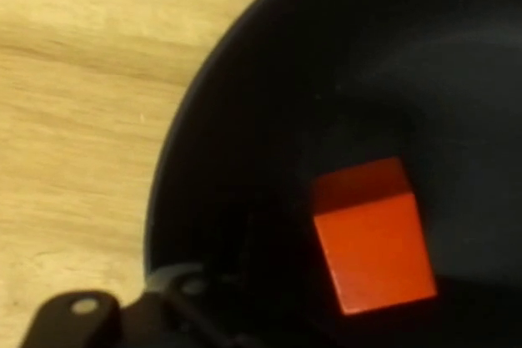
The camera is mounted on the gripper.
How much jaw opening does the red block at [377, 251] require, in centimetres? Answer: Roughly 2.8 centimetres.
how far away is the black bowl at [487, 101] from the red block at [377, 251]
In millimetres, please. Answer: Best guess: 59 millimetres.
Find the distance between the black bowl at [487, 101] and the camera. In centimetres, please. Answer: I'd estimate 18.6 centimetres.
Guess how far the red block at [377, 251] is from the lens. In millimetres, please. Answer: The red block at [377, 251] sits about 167 millimetres away.
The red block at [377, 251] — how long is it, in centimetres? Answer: 4.3 centimetres, roughly.
